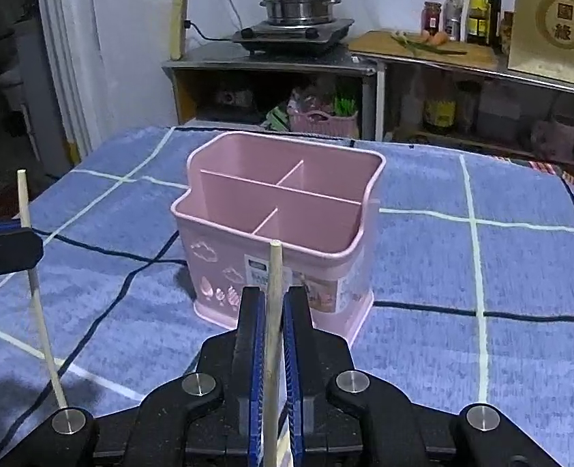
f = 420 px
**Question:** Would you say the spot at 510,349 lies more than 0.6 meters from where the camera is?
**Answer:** no

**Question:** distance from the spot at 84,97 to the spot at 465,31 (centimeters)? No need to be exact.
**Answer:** I'd say 135 centimeters.

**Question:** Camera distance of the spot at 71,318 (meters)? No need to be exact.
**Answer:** Estimated at 0.36 meters.

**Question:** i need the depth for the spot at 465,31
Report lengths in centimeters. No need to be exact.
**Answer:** The depth is 132 centimeters.

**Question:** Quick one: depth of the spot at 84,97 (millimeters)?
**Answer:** About 1163 millimeters.

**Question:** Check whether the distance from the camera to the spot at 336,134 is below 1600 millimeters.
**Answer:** yes

